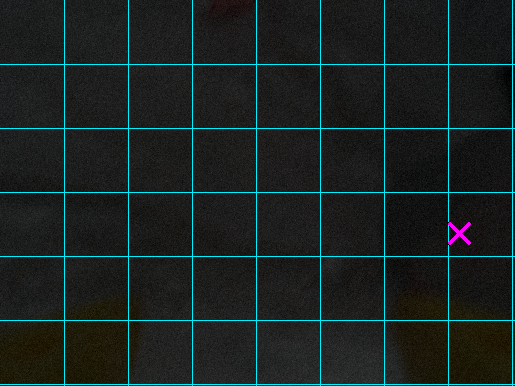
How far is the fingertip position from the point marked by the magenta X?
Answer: 21.6 centimeters
